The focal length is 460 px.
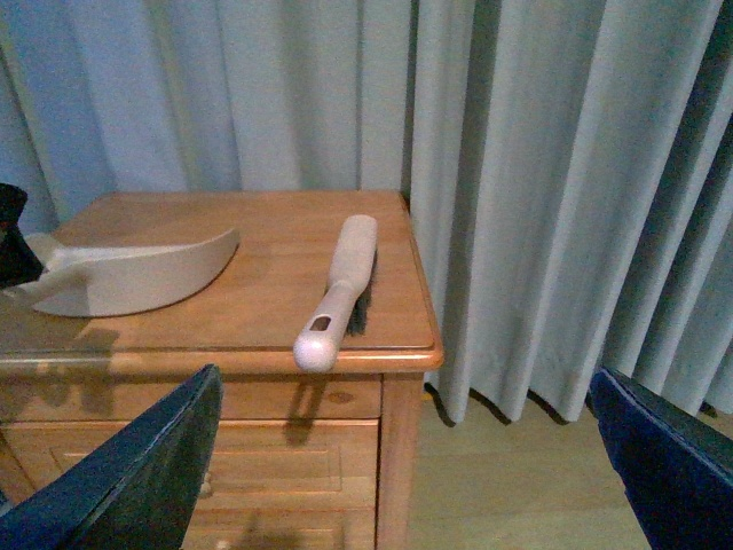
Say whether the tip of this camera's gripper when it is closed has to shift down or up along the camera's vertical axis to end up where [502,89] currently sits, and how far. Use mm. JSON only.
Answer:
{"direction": "up", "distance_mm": 279}

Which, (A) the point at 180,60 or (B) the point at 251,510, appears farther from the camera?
(A) the point at 180,60

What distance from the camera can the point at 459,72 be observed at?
645 mm

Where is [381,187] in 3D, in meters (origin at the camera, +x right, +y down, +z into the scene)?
(0.026, -0.156, 0.763)

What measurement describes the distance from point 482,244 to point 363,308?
337 millimetres

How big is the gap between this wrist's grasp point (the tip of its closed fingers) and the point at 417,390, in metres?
0.337

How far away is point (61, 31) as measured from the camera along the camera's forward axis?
61.9 centimetres

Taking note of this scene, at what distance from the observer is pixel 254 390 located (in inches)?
16.55

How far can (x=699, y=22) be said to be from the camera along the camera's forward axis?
1.920ft

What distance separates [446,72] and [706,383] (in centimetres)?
81.3

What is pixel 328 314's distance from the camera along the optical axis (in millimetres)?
299

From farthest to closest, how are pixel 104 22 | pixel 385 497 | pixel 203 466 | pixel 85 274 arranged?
pixel 104 22, pixel 385 497, pixel 85 274, pixel 203 466

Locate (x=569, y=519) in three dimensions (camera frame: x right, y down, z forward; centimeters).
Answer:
(34.0, 40.0, 75.5)

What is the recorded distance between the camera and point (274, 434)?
0.453m

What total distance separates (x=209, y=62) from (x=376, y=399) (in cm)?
55.2

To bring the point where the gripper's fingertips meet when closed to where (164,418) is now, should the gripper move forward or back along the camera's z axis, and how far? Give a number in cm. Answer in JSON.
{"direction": "back", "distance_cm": 2.1}

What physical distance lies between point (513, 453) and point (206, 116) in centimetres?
81.3

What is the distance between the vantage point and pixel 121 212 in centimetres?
66.8

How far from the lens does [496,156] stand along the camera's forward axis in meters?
0.649

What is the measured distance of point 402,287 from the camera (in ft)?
1.619

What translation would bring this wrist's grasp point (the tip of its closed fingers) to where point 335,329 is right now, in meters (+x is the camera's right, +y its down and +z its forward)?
(-0.027, 0.008, 0.181)

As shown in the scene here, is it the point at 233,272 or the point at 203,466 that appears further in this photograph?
the point at 233,272

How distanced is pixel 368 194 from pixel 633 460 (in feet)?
2.199

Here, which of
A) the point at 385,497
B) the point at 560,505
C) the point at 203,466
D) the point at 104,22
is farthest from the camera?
the point at 560,505

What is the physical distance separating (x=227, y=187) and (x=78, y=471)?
75.3cm

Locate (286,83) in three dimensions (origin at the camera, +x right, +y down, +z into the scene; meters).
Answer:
(-0.118, -0.293, 0.675)

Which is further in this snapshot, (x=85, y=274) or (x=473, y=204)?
(x=473, y=204)
